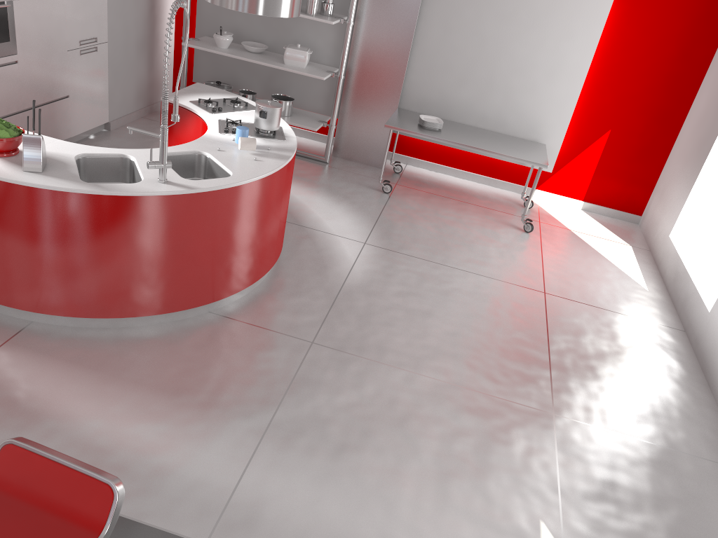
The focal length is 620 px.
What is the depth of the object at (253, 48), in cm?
631.4
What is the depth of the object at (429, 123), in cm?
603.0
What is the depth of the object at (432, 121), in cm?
602.5
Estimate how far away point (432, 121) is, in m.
6.010
